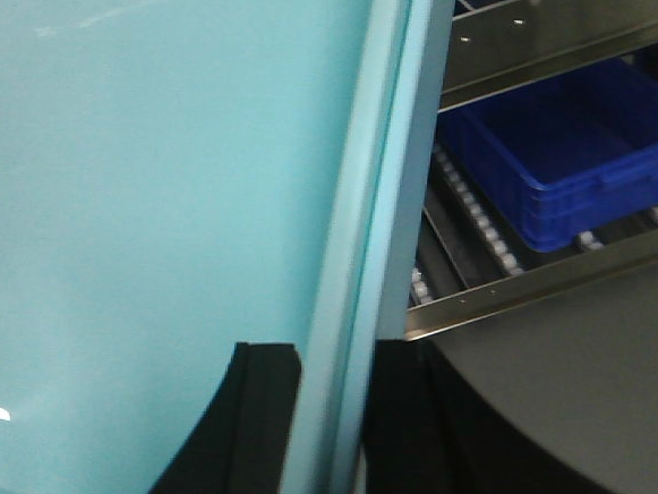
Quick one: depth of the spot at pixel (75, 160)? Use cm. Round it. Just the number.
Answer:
20
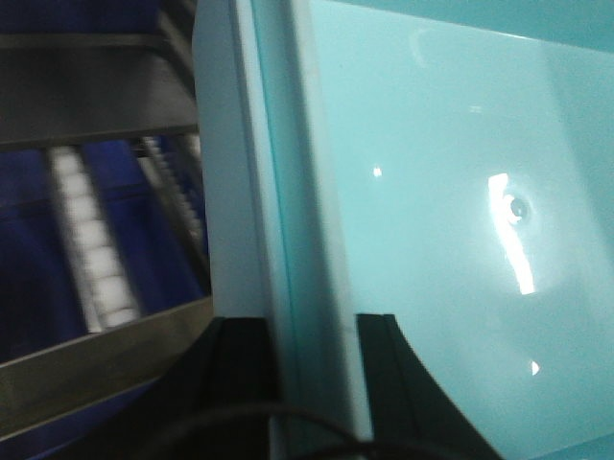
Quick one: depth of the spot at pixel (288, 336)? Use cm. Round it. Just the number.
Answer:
10
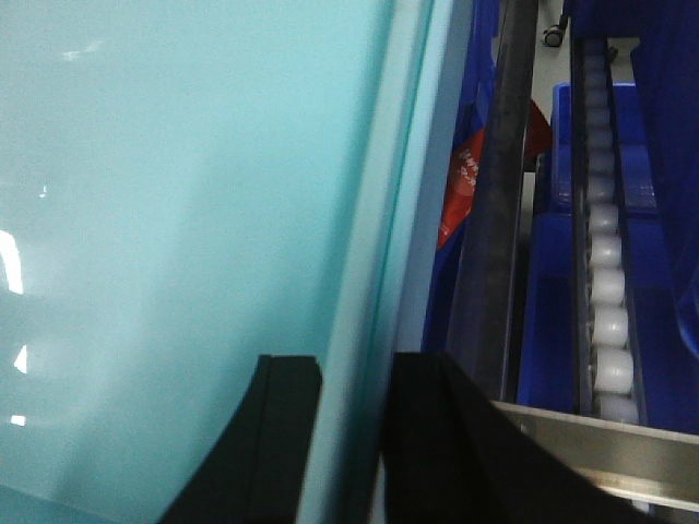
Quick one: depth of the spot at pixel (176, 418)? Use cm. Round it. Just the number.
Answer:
16
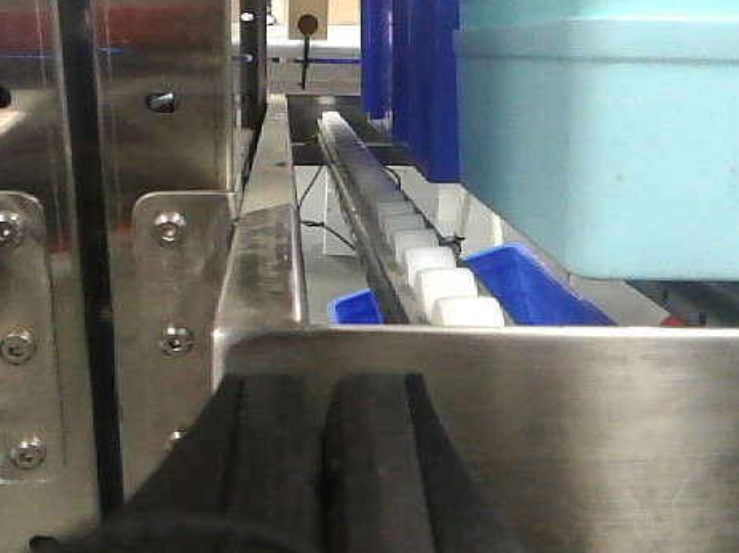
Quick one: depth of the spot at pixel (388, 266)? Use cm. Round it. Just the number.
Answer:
38
